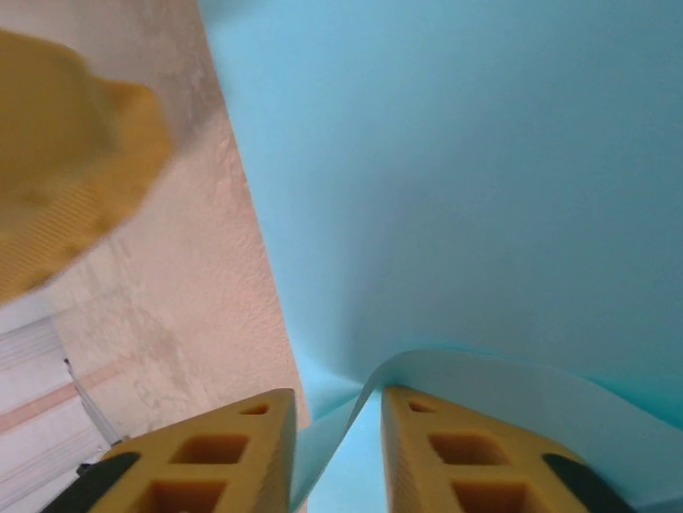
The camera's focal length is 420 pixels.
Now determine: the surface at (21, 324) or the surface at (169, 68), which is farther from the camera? surface at (21, 324)
